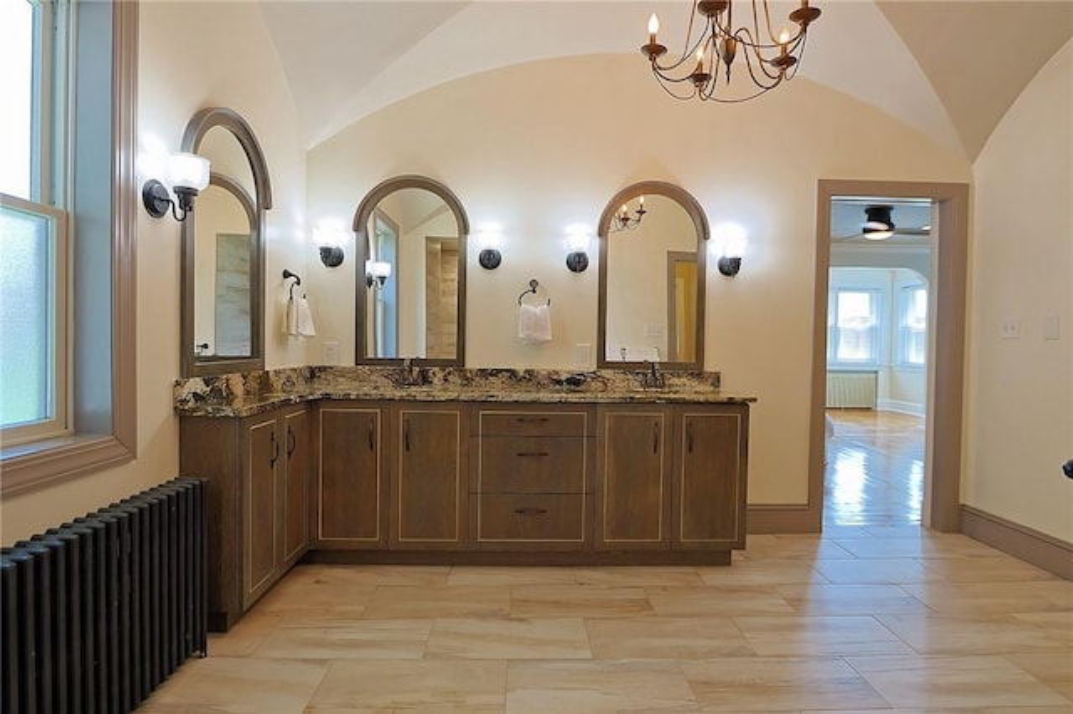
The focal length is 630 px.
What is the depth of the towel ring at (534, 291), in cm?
389.5
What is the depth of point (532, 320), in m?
3.81
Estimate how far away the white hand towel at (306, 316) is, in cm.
360.9
